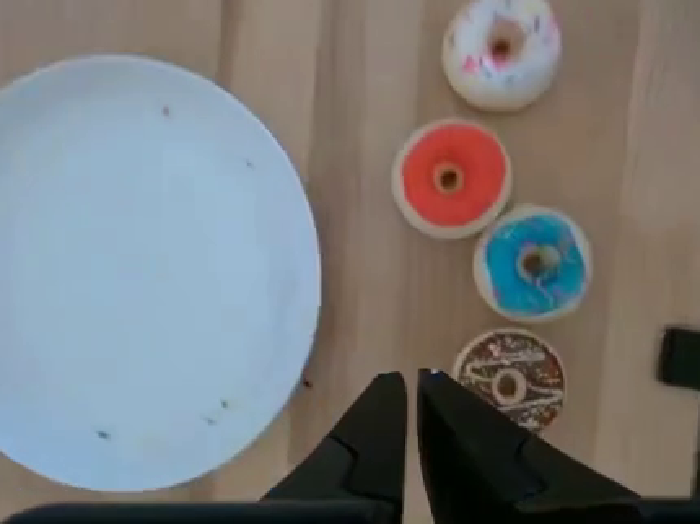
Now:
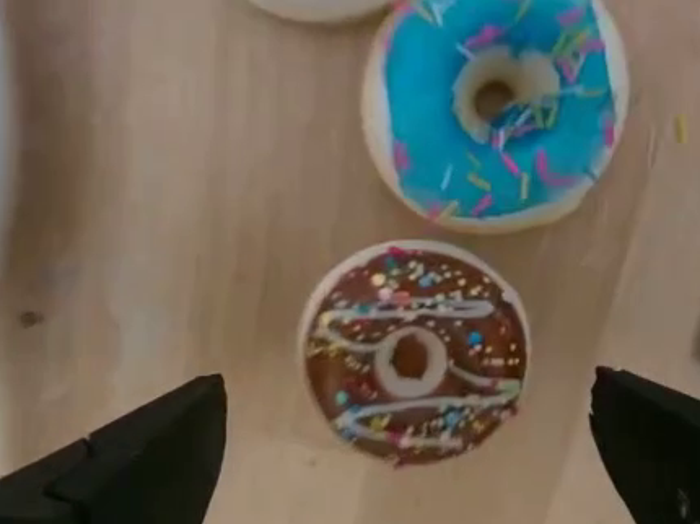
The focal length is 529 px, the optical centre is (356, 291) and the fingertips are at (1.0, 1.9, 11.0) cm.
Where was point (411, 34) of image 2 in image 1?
[495, 245]
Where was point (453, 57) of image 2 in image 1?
[514, 251]
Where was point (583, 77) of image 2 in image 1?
[569, 255]
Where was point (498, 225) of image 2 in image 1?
[543, 318]
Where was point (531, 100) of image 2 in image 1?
[549, 264]
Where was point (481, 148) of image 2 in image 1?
[531, 287]
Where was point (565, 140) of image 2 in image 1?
[566, 280]
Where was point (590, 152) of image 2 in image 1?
[577, 284]
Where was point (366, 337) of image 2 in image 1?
[488, 374]
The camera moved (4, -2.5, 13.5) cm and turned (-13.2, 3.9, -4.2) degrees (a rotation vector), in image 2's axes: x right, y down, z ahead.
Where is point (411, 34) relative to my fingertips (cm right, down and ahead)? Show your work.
Same point in image 1: (495, 245)
Lens distortion: small
Without the rotation = (495, 245) rotated by (13.2, -3.9, 4.2) degrees = (470, 129)
Shift in y = 129 - 34 = 95 px
Pixels from centre = 129 - 291 = -162 px
Depth = (focal length * move down - pixels from centre * move ahead) / shift = (529 * (-2.5) - (-162) * 13.5) / 95 = (-1322.5 - (-2187)) / 95 = 864.5 / 95 = 9.1 cm
Right of the camera = (x - centre x) * depth / focal length = (411 - 356) * 9.1 / 529 = 0.9 cm
Down from the camera = (y - centre y) * depth / focal length = (34 - 291) * 9.1 / 529 = -4.4 cm
From the fingertips = (right, down, depth) - fingertips = (0.9, -4.4, 9.1) - (1.0, 1.9, 11.0) = (-0.1, -6.3, -1.9) cm
Would the fingertips close on that exact spot? no
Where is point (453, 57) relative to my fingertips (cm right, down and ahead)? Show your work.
Same point in image 1: (514, 251)
Lens distortion: small
Without the rotation = (514, 251) rotated by (13.2, -3.9, 4.2) degrees = (488, 137)
Shift in y = 137 - 57 = 80 px
Pixels from centre = 137 - 291 = -154 px
Depth = (focal length * move down - pixels from centre * move ahead) / shift = (529 * (-2.5) - (-154) * 13.5) / 80 = (-1322.5 - (-2079)) / 80 = 756.5 / 80 = 9.5 cm
Right of the camera = (x - centre x) * depth / focal length = (453 - 356) * 9.5 / 529 = 1.7 cm
Down from the camera = (y - centre y) * depth / focal length = (57 - 291) * 9.5 / 529 = -4.2 cm
From the fingertips = (right, down, depth) - fingertips = (1.7, -4.2, 9.5) - (1.0, 1.9, 11.0) = (0.7, -6.1, -1.5) cm
Would the fingertips close on that exact spot? no
